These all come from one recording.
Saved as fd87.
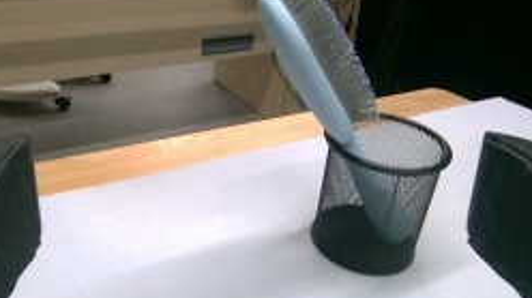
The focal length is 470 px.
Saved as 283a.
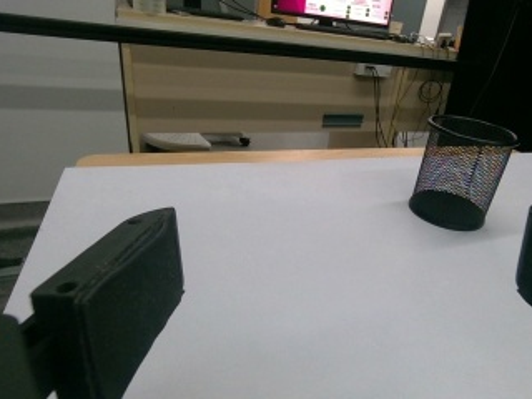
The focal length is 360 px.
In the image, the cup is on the right.
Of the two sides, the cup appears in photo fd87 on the right.
